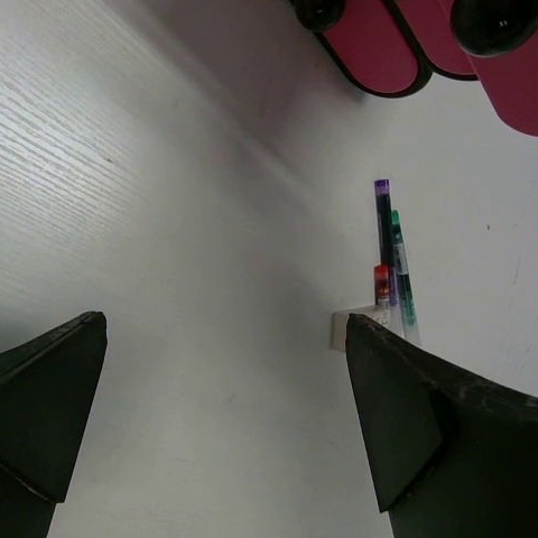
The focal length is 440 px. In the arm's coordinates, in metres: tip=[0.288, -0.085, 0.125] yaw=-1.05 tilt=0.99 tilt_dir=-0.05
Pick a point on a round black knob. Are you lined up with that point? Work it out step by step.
Round black knob: pixel (490, 28)
Going straight down, the gripper lands at: (96, 287)
Error right in the image ~ 0.082 m
Error up in the image ~ 0.102 m
Image right, in the arm's axes = (cos(yaw), sin(yaw)) = (cos(-1.05), sin(-1.05)) = (0.498, -0.867)
Image up, in the arm's axes = (-sin(yaw), cos(yaw)) = (0.867, 0.498)
Move = error right * image right + error up * image up = 0.082 * (0.498, -0.867) + 0.102 * (0.867, 0.498) = (0.129, -0.020) m
New position = tip + move = (0.288, -0.085) + (0.129, -0.020) = (0.417, -0.105) m
Length of the move = sqrt(0.129**2 + (-0.020)**2) = 0.131 m
Lined up (within 0.02 m)? 0.131 >= 0.02, so no
